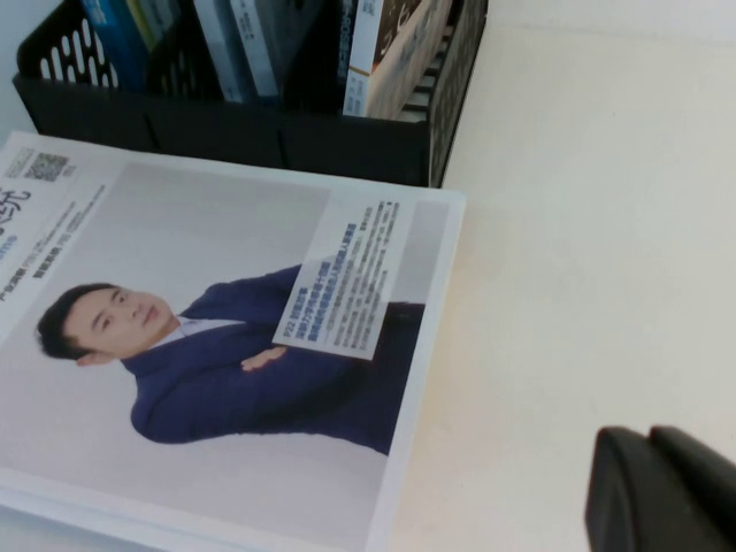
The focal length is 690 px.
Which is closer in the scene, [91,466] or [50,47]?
[91,466]

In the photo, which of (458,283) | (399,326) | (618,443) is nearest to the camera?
(618,443)

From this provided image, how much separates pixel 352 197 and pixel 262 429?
15.1cm

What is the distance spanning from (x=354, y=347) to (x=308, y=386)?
0.099 ft

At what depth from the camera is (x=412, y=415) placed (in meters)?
0.311

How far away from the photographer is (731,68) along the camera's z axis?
0.535 metres

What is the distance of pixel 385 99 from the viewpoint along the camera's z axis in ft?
1.399

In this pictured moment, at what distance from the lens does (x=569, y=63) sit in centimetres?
54.9

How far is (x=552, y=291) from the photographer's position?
409 millimetres

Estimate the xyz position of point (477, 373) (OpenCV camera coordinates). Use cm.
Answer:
(6.5, 4.8, 37.7)

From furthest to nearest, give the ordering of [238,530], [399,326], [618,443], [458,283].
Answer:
1. [458,283]
2. [399,326]
3. [238,530]
4. [618,443]

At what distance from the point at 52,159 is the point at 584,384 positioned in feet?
1.121

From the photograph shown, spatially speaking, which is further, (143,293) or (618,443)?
(143,293)

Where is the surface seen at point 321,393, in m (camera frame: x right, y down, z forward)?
(-0.017, 0.051, 0.320)

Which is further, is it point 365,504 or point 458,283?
point 458,283

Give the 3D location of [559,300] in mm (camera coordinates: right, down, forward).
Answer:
(118, 9, 405)

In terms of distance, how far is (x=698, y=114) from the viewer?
503 mm

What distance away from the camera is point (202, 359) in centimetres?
33.5

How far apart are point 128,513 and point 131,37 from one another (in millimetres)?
301

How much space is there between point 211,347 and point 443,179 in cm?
21.0

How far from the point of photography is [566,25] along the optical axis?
1.896 feet

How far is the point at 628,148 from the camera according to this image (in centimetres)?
48.5

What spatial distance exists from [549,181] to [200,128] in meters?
0.231
